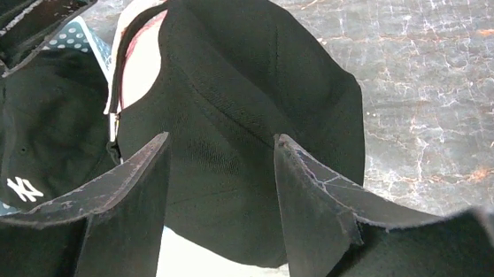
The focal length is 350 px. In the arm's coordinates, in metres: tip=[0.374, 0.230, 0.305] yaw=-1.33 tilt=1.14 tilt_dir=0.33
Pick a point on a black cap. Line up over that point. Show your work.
Black cap: at (34, 128)
Spot straight below the gripper: (235, 154)
Offset right in the image: about -0.225 m
Offset up in the image: about 0.042 m
Image right, in the arm's axes = (cos(yaw), sin(yaw)) = (cos(-1.33), sin(-1.33)) = (0.238, -0.971)
Image up, in the arm's axes = (-sin(yaw), cos(yaw)) = (0.971, 0.238)
Move = offset right * image right + offset up * image up = -0.225 * (0.238, -0.971) + 0.042 * (0.971, 0.238) = (-0.013, 0.228) m
Target = tip + move = (0.374, 0.230) + (-0.013, 0.228) = (0.361, 0.458) m
Length of the move = sqrt((-0.013)^2 + 0.228^2) = 0.228 m
Lined up to begin with (within 0.02 m)? 0.228 >= 0.02, so no
